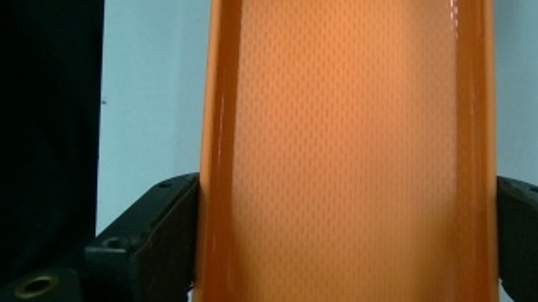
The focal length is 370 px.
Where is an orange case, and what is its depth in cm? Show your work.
Pixel: (345, 282)
Endpoints: (202, 165), (494, 165)
Apparent size = 494 - 202 = 292 px
True size ≈ 6.8 cm
Depth = focal length * true size / apparent size = 370 * 6.8 / 292 = 8.6 cm
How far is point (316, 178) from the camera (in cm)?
9.4
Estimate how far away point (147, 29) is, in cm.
17.9
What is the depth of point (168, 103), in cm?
17.3
